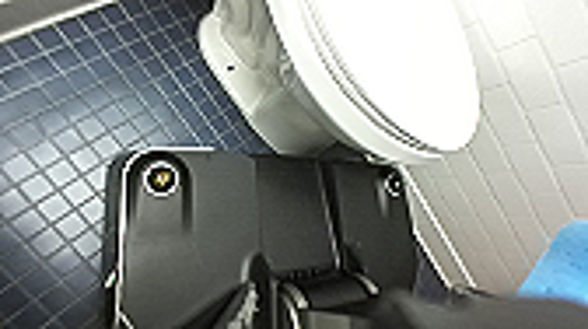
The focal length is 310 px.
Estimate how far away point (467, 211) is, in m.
1.034
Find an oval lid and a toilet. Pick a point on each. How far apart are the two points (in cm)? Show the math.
Oval lid: pixel (393, 43), depth ≈ 53.6 cm
Toilet: pixel (344, 71), depth ≈ 50.3 cm
Offset across the image ≈ 10.8 cm
Depth offset = 53.6 − 50.3 = 3.3 cm
Straight-line distance = √(offset across the image² + depth offset²) = √(10.8² + 3.3²) = 11.3 cm
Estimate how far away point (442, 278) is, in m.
1.295
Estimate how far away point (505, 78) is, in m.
0.700
